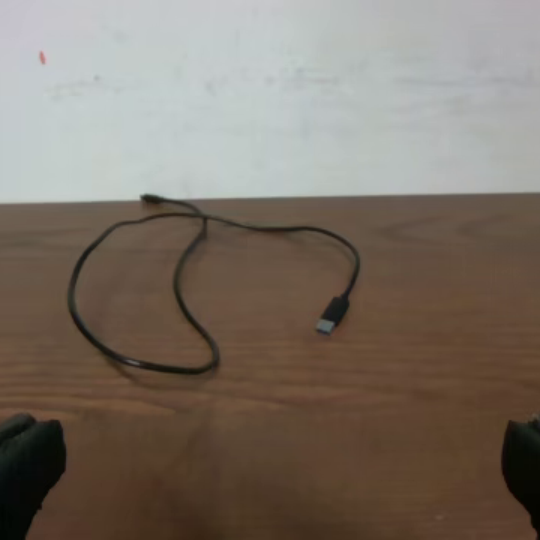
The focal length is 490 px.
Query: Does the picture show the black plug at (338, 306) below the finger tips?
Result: No.
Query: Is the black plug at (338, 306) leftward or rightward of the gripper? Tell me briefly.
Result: Going by the photo, right.
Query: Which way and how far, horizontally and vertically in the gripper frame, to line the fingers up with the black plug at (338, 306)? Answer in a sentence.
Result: Move 4.3 centimetres right and 13.5 centimetres down.
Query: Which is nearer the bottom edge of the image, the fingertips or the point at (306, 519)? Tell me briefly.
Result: The point at (306, 519) is closer to the bottom edge than the fingertips.
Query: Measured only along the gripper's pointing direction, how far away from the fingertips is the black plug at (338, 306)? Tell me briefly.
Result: Around 28.4 centimetres forward.
